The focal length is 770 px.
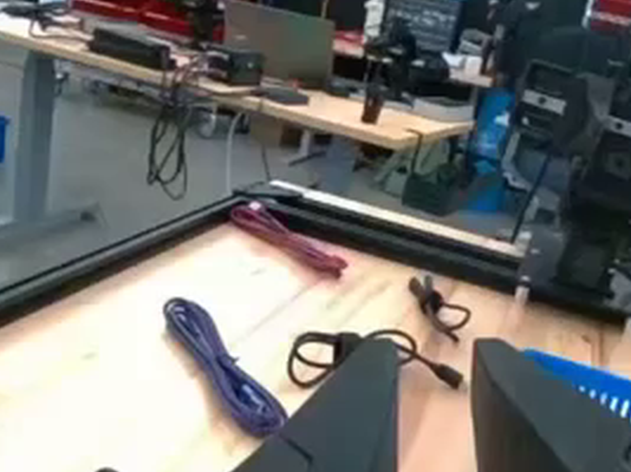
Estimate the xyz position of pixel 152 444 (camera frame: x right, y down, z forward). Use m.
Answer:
(-0.087, 0.113, 0.419)

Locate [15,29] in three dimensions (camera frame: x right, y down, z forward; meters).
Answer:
(-0.918, -0.636, 2.426)

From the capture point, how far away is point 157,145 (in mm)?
2305

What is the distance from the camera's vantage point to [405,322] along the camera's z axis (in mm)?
639

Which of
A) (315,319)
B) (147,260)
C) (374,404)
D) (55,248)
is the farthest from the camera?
(55,248)

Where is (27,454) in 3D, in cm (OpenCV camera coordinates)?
(-14.4, 11.0, 39.4)

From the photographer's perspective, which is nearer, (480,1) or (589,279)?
(589,279)

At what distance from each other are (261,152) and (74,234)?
848mm

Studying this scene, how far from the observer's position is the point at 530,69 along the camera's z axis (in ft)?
1.99

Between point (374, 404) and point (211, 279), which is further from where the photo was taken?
point (211, 279)

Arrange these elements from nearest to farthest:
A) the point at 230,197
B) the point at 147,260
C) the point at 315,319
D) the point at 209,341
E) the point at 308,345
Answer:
the point at 209,341
the point at 308,345
the point at 315,319
the point at 147,260
the point at 230,197

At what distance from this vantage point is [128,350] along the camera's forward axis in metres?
0.51

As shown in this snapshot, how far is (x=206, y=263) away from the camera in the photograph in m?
0.68

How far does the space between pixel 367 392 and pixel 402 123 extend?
205.3cm

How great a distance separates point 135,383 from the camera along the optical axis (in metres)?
0.47

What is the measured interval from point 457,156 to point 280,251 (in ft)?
6.15

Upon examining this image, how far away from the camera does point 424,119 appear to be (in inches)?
88.33

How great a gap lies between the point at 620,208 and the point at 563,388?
66.4cm

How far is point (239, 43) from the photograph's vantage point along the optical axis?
8.168ft

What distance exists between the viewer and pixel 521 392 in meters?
0.08

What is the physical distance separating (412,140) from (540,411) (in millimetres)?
1899

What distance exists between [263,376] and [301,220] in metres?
0.33

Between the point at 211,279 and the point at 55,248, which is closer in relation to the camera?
the point at 211,279
